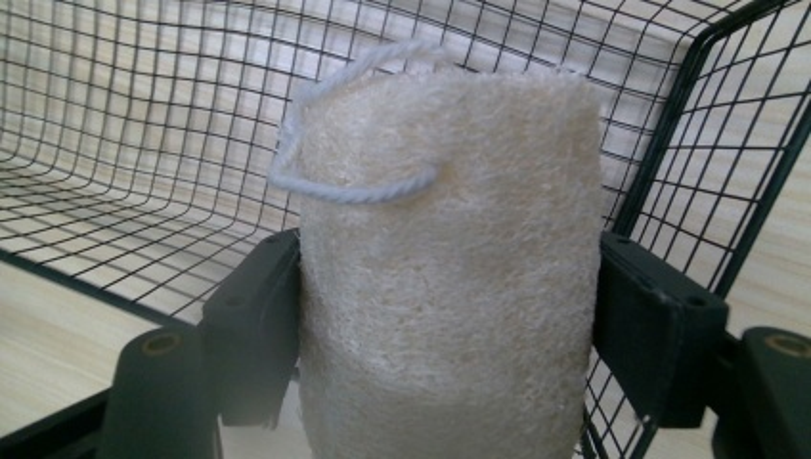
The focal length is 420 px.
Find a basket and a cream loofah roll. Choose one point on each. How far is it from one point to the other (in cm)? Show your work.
Basket: at (150, 85), depth: about 21.4 cm
Cream loofah roll: at (452, 272), depth: about 6.8 cm
Gap in the image plane: about 16.2 cm
Depth gap = 21.4 - 6.8 = 14.6 cm
Distance = sqrt(gap in the image plane^2 + depth gap^2) = sqrt(16.2^2 + 14.6^2) = 21.8 cm
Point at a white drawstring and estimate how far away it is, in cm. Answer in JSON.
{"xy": [381, 194], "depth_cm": 6.6}
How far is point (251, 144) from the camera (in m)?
0.207
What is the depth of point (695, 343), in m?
0.066
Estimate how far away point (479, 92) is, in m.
0.062
